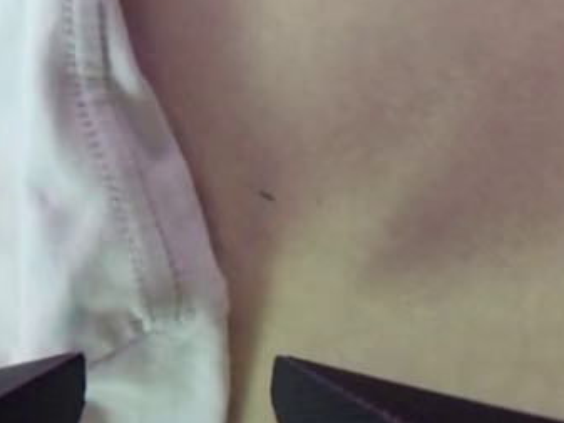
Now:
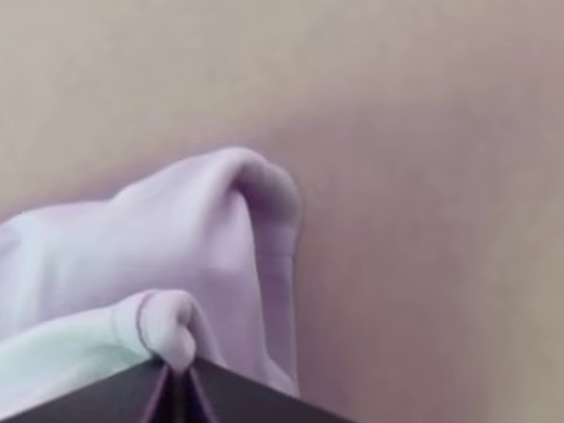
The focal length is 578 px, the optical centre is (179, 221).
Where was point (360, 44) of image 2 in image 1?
out of view
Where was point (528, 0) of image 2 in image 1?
out of view
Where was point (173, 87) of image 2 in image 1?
out of view
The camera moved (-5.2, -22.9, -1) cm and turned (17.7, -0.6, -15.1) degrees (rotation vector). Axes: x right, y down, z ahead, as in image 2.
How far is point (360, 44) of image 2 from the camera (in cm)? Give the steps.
Same point in image 1: out of view, so can't triangulate
Depth: about 24.0 cm
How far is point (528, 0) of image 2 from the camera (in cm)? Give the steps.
Same point in image 1: out of view, so can't triangulate
Depth: about 22.7 cm
